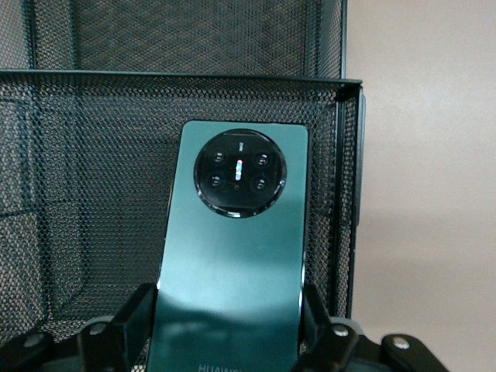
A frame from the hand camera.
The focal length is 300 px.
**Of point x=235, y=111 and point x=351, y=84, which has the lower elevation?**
Point x=235, y=111.

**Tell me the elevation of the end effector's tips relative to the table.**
6.7 inches.

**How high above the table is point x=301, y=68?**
0.0 inches.

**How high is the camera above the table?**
12.9 inches.

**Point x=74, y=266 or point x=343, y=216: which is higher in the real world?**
Point x=343, y=216.

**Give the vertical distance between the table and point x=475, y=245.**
0.0 inches.

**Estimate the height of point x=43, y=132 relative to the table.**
2.3 inches.

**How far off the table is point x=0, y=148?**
4.2 inches.

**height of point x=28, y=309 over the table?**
3.5 inches.

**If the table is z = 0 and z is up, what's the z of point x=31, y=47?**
2.6 inches.

